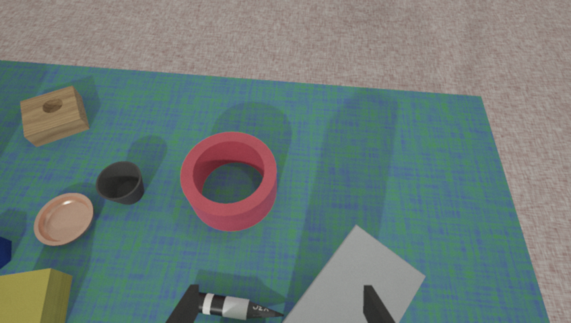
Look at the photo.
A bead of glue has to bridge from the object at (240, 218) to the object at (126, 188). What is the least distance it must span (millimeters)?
47
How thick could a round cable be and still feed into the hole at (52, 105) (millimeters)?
24
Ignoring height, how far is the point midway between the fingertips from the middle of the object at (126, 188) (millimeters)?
225
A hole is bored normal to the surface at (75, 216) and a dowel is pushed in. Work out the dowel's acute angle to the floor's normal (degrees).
0
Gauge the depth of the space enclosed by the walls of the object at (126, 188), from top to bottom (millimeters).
29
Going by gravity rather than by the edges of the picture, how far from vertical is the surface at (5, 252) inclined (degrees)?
0
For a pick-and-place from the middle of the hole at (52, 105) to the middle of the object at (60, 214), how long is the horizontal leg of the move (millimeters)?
159
